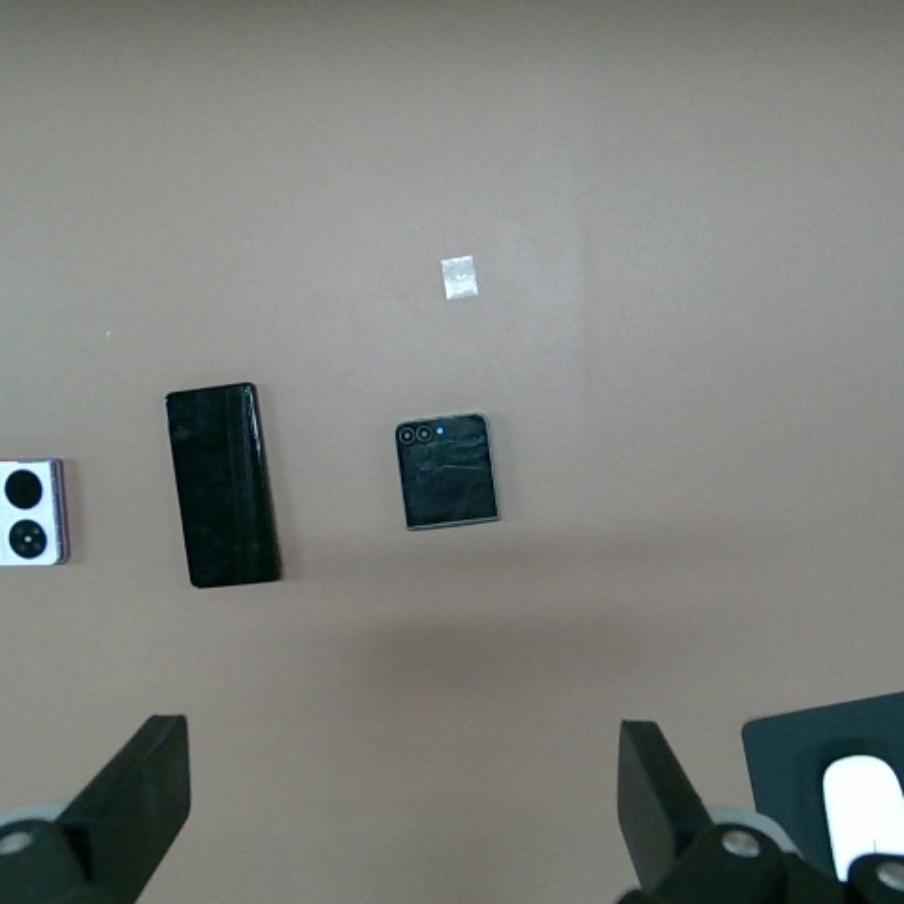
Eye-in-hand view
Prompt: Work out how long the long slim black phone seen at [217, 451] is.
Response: roughly 155 mm

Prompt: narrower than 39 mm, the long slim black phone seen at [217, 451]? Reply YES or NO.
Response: NO

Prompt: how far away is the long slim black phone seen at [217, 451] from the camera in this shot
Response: roughly 567 mm

